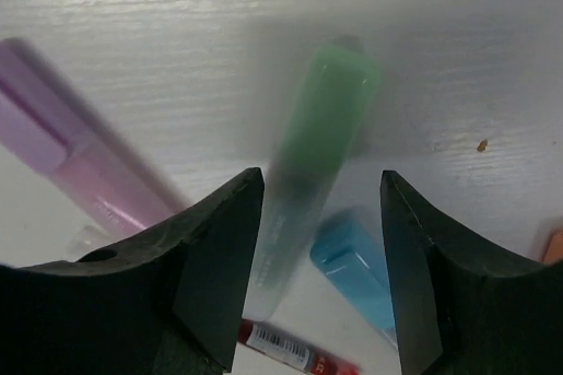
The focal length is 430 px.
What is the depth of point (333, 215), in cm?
17.2
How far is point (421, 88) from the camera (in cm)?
15.4
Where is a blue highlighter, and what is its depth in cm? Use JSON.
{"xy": [344, 252], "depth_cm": 16.3}
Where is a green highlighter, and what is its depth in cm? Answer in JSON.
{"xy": [342, 80], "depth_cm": 14.1}
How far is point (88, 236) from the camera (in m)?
0.173
